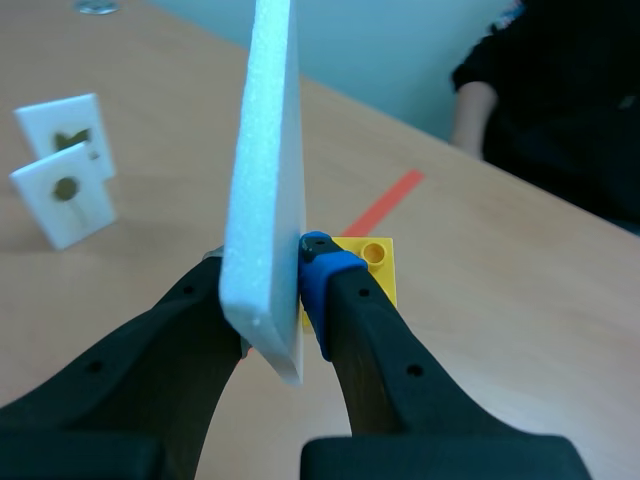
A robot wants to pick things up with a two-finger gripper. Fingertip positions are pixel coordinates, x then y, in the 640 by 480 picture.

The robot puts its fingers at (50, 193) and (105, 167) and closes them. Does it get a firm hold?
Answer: No

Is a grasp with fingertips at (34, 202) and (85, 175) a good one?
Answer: No

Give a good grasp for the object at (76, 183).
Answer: [[20, 213], [98, 165]]

